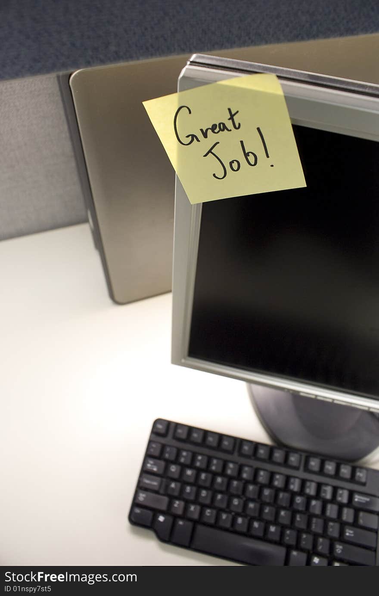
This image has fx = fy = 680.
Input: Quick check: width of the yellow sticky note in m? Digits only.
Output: 0.082
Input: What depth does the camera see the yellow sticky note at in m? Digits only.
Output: 0.440
